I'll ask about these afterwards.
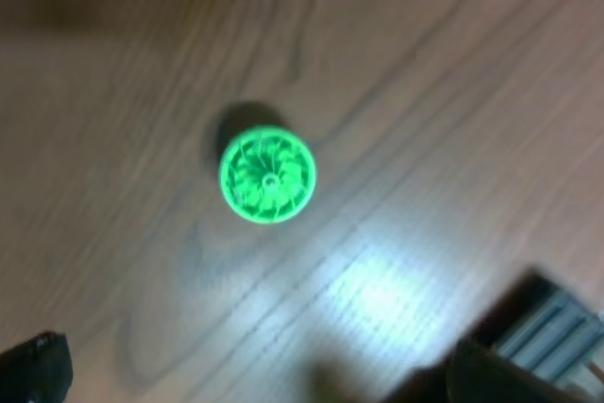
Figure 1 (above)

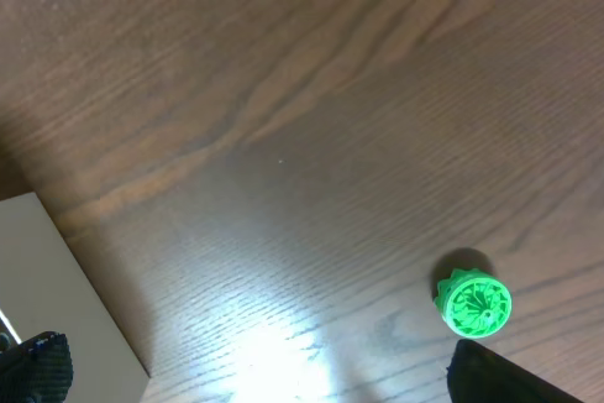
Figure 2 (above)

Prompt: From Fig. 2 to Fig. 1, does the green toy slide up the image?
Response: yes

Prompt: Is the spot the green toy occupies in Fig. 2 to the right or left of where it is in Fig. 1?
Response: right

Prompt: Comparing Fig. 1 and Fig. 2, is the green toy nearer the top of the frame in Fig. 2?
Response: no

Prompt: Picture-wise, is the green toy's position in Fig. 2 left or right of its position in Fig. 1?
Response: right

